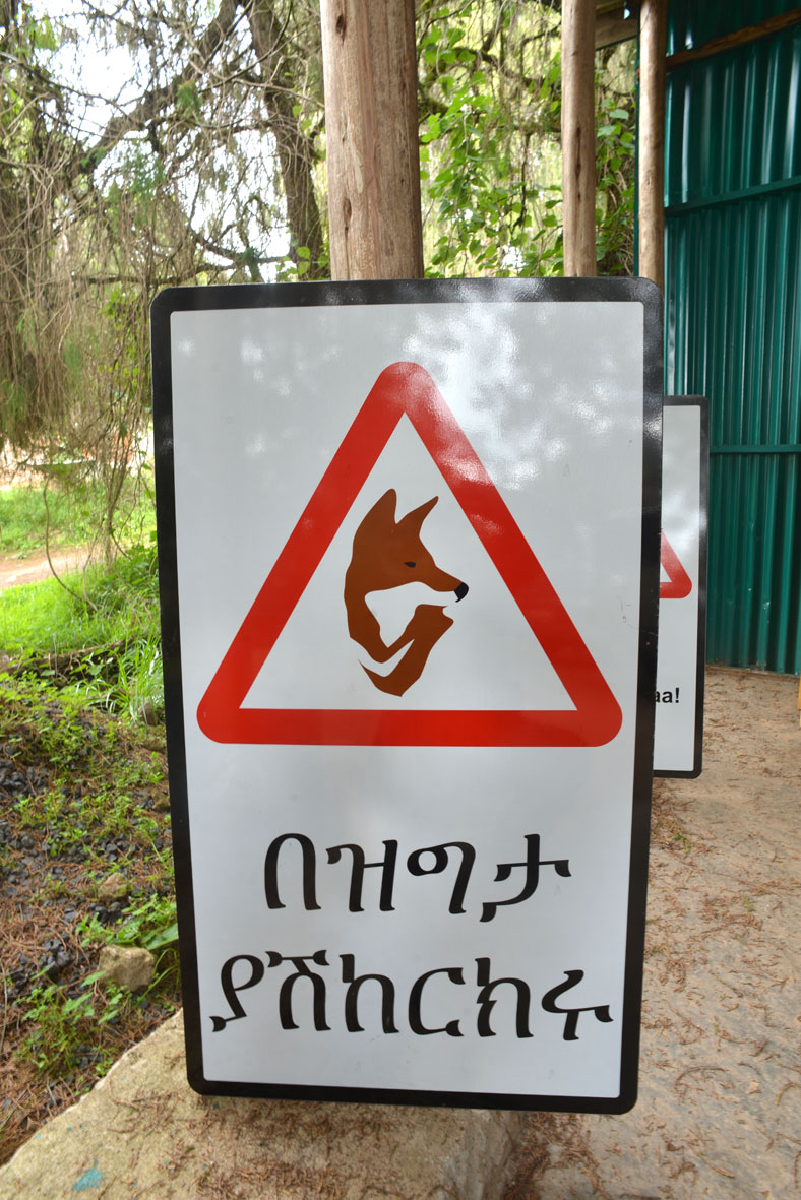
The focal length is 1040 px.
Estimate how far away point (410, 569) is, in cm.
125.9
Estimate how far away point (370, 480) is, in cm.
125.4
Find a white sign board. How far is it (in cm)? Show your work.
Location: (411, 682)
Edge pixels: (405, 286), (417, 1101)
Size in pixels = √((417 - 405)² + (1101 - 286)²) = 815 px
Real size ≈ 100.0 cm
Distance from the camera = focal length × real size / size in pixels = 1040 × 100.0 / 815 = 127.6 cm
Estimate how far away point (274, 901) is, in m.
1.32
